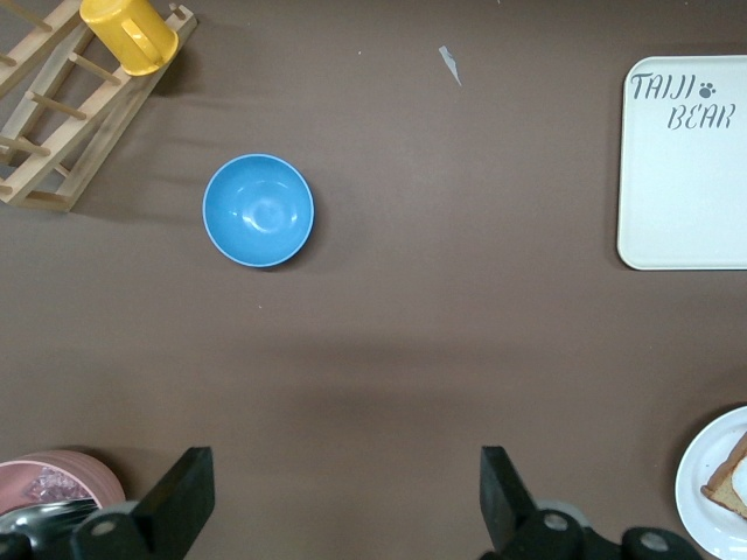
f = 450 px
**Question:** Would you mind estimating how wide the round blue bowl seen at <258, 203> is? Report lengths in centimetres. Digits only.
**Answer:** 13.2

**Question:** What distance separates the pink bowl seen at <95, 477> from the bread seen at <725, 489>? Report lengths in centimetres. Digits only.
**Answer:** 81.5

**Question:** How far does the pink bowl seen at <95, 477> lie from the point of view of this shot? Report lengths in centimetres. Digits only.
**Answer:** 56.8

